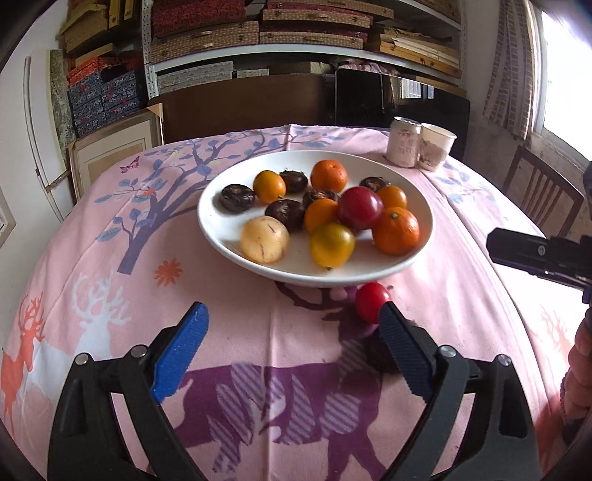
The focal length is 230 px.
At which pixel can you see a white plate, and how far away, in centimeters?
(226, 233), 21.8 centimeters

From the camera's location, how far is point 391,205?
225mm

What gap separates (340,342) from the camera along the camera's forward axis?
5.98 inches

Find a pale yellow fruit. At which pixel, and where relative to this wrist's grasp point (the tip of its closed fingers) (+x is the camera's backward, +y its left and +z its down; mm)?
[263,239], offset (-46, 22, -38)

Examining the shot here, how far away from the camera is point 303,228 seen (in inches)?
9.11

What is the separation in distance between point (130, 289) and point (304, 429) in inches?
7.67

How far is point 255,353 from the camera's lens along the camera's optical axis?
0.475 ft

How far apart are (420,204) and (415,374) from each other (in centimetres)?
21.4

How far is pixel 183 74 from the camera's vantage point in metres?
0.801

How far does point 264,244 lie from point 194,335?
0.097 m

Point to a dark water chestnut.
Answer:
(381, 357)

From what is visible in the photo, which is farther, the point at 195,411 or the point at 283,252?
the point at 283,252

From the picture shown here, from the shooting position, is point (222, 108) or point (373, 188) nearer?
point (373, 188)

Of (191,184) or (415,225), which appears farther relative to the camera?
(191,184)

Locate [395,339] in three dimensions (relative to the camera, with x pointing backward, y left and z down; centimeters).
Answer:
(-8.8, -4.6, 4.3)

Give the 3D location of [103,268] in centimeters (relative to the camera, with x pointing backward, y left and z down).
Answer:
(-19.4, 21.9, 2.8)

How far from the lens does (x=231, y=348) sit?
0.147 meters

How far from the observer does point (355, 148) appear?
1.443ft

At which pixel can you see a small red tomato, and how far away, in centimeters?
(371, 302), 15.2 centimeters

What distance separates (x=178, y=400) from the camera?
4.45 inches

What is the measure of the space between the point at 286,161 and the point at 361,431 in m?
0.331

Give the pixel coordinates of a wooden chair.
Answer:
(544, 196)
